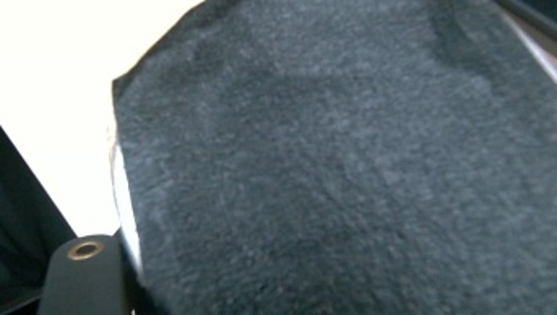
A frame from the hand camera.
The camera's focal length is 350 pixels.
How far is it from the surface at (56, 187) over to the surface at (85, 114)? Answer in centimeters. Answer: It's about 4.6cm.
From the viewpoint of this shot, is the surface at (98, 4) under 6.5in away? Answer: Nope
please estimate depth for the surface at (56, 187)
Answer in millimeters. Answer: I'd estimate 188mm.
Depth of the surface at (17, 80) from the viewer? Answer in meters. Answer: 0.217m, roughly.
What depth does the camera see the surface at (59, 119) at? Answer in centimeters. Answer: 20.6cm or so.
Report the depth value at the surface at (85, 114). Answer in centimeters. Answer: Approximately 20.8cm.
